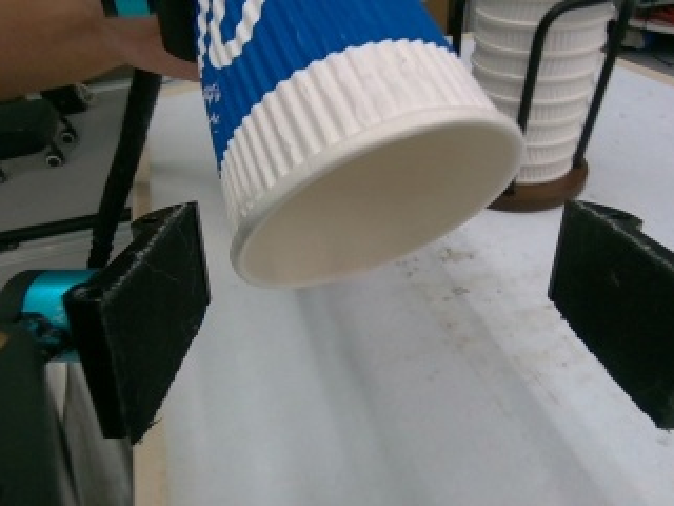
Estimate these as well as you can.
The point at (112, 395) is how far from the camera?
7.3 centimetres

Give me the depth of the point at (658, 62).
223.3 centimetres

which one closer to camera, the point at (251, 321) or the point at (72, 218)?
the point at (251, 321)

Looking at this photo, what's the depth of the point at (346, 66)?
8.4 centimetres

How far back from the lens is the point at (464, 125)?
8.4 centimetres

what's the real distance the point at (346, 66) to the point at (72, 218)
163.6 centimetres

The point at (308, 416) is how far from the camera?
20.2 centimetres

